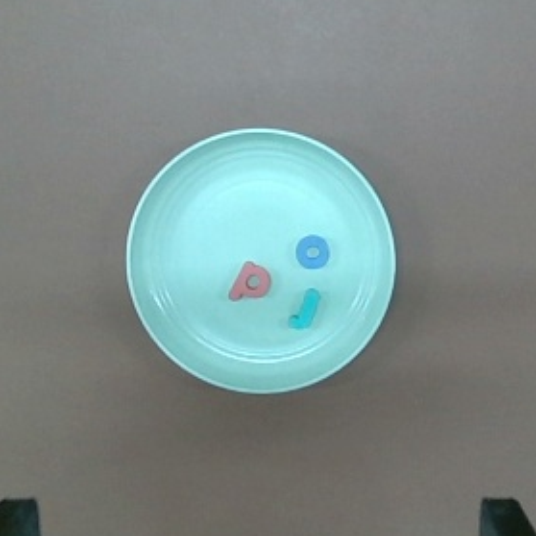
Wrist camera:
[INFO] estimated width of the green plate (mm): 197
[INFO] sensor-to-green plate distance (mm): 569
